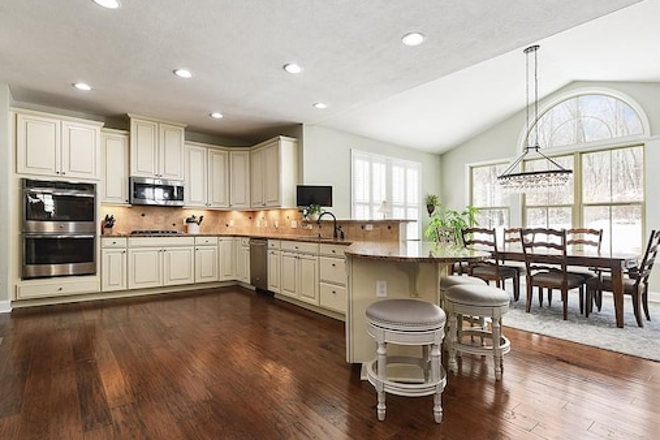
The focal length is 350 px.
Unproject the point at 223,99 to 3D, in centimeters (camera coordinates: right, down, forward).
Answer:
(-137, -155, 453)

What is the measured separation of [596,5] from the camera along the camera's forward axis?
2.47 metres

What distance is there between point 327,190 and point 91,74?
327 cm

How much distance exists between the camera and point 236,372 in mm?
2529

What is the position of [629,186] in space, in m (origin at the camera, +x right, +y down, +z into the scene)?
(4.59, -0.51, 5.25)

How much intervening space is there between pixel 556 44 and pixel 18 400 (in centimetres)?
631

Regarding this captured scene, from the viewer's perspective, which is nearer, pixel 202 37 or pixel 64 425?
pixel 64 425

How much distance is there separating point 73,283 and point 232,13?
4058 mm

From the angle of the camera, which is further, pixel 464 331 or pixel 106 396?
pixel 464 331

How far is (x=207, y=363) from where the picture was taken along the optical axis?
8.82 ft

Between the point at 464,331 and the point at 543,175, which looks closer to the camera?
the point at 464,331

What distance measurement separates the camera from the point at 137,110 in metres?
4.96

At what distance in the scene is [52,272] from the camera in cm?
446

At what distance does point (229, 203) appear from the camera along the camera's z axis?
6.31 m

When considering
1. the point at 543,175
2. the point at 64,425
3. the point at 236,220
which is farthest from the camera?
the point at 236,220

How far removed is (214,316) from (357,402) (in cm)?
245

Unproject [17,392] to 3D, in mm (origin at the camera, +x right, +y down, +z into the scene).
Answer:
(-1980, 1095, 2259)

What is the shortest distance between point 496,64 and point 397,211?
3219mm

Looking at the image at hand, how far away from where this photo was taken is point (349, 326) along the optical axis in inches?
102

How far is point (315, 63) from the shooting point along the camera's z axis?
3472mm

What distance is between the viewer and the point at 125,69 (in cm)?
363

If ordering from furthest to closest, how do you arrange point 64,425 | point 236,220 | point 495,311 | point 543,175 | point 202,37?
point 236,220 → point 543,175 → point 202,37 → point 495,311 → point 64,425

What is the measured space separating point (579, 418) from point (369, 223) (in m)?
2.62
